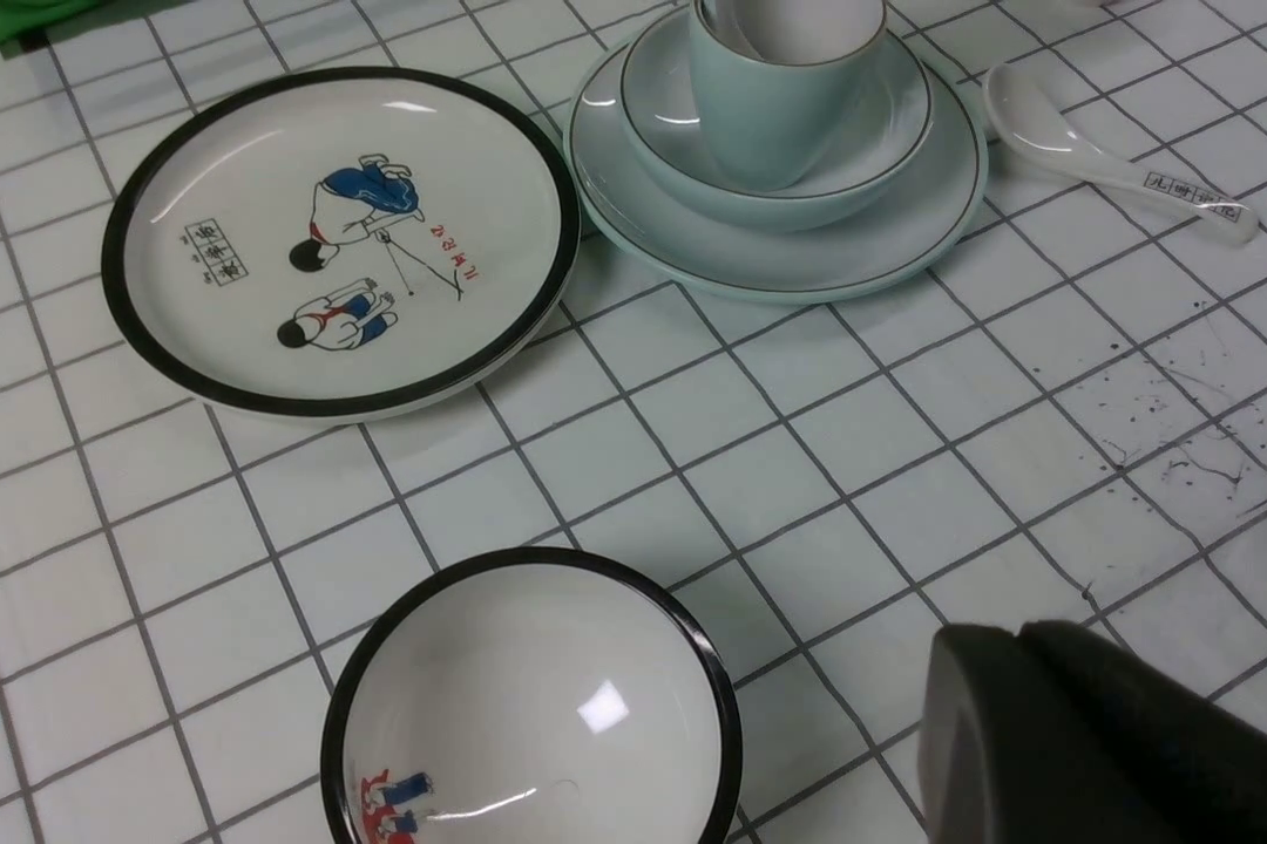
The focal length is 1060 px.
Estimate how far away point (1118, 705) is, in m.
0.099
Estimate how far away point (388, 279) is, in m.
0.437
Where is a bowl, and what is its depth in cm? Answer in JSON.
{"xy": [532, 716], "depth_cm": 33.4}
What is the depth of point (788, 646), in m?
0.361
